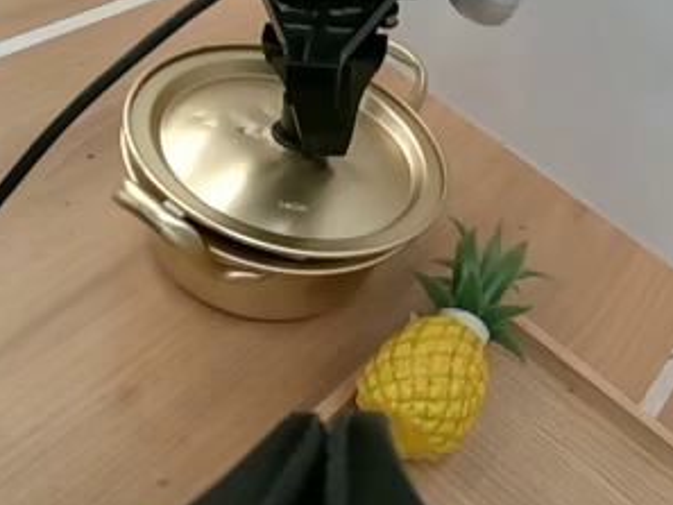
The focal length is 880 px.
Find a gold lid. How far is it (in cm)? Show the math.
Location: (205, 109)
Edges: (124, 106), (440, 205)
Size in the image = √((440 − 124)² + (205 − 106)²) = 331 px
True size ≈ 16.9 cm
Depth = focal length × true size / size in the image = 880 × 16.9 / 331 = 44.9 cm
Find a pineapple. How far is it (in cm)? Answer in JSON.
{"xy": [424, 379], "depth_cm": 39.8}
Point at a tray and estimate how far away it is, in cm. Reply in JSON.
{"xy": [576, 503], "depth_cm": 44.3}
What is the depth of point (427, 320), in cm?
42.7
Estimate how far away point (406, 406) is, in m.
0.393
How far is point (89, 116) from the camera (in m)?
0.534
